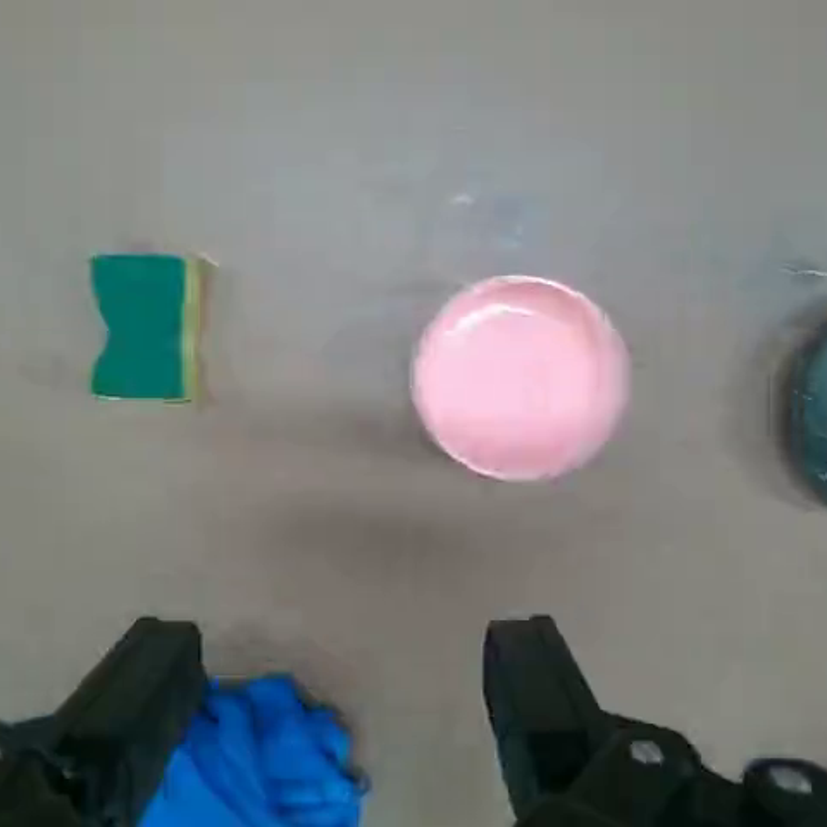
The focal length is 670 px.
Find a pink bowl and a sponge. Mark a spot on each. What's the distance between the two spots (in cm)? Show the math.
Pink bowl: pixel (522, 378), depth ≈ 48.2 cm
Sponge: pixel (147, 326), depth ≈ 46.6 cm
Offset in the image plane ≈ 26.8 cm
Depth offset = 48.2 - 46.6 = 1.6 cm
Straight-line distance = √(offset in the image plane² + depth offset²) = √(26.8² + 1.6²) = 26.8 cm
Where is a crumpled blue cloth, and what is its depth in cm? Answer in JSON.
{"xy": [250, 758], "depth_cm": 49.0}
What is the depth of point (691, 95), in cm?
46.5
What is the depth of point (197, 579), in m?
0.527
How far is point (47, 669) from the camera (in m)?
0.540
